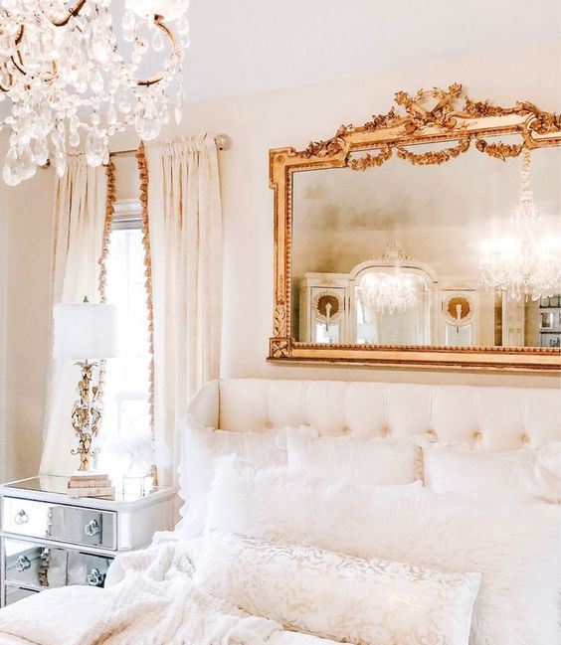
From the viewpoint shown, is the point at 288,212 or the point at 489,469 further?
the point at 288,212

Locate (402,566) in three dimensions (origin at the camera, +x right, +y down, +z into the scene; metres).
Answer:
(0.33, 0.67, 1.80)

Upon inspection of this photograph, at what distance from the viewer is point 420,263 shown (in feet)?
8.82

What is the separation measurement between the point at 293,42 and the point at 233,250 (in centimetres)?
95

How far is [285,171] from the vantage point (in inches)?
116

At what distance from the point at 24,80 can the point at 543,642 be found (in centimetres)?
195

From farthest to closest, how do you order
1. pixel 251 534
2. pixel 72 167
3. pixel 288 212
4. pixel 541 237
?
pixel 72 167, pixel 288 212, pixel 541 237, pixel 251 534

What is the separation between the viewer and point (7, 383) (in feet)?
11.7

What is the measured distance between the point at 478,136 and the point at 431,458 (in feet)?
4.13

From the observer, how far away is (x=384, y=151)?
2.75 metres

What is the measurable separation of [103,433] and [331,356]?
127 cm

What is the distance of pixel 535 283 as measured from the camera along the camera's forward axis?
248cm

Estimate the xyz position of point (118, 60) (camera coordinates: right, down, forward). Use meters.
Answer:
(-0.40, -0.64, 1.62)

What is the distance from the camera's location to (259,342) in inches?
120

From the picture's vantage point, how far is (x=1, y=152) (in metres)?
3.53

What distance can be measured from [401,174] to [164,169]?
116 centimetres

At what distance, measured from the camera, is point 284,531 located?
206 cm

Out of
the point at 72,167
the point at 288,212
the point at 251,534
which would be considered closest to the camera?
the point at 251,534

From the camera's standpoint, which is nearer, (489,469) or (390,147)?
(489,469)

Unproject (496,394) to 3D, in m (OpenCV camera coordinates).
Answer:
(0.79, 0.26, 2.43)

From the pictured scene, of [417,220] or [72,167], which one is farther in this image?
[72,167]

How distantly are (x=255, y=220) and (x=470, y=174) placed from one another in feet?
3.24

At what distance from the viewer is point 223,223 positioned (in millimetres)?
3135
